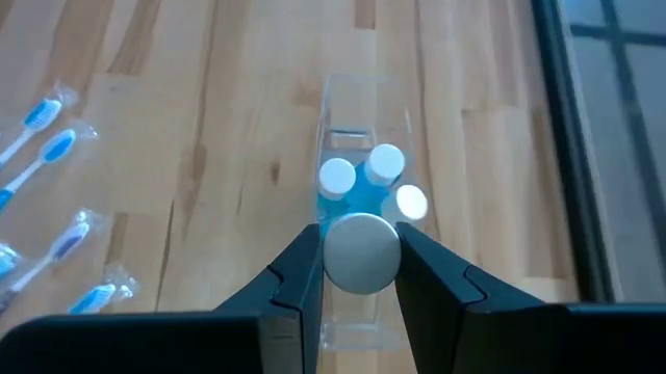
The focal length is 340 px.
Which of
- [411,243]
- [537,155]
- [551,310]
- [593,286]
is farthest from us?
[537,155]

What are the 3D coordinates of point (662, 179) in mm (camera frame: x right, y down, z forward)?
(339, -4, 343)

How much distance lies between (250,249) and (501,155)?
10.13 inches

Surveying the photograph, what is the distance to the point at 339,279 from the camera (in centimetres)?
9.1

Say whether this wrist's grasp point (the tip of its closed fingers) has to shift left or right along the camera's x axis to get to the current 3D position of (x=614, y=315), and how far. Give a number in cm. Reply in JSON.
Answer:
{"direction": "right", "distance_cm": 1.9}

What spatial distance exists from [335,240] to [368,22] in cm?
32.9

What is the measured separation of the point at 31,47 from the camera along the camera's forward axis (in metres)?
0.307

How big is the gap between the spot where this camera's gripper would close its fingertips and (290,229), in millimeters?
191

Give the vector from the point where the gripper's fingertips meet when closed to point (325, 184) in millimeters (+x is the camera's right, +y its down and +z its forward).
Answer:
(-14, -18, 101)

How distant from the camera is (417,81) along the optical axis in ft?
1.142

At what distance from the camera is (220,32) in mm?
335

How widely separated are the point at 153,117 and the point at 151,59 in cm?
6.1

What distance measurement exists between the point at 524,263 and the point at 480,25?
0.854ft

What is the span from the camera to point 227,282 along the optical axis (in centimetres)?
27.6

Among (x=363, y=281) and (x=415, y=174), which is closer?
(x=363, y=281)

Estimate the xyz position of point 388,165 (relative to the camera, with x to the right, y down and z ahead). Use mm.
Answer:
(36, -11, 213)

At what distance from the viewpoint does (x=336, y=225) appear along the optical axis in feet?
0.311

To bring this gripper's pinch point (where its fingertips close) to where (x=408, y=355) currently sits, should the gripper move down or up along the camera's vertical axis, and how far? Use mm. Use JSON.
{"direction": "down", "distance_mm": 123}

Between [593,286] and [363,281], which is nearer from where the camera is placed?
[363,281]

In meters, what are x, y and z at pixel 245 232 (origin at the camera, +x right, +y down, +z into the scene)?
(-0.073, 0.041, 0.288)

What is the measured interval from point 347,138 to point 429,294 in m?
0.258

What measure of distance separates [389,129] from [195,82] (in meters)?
0.190

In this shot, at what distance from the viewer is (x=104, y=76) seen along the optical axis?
30.8 centimetres

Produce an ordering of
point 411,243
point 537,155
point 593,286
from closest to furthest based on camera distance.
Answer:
point 411,243 → point 593,286 → point 537,155

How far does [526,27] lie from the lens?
0.384m

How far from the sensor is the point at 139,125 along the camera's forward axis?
0.300 m

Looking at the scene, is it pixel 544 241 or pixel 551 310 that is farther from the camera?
pixel 544 241
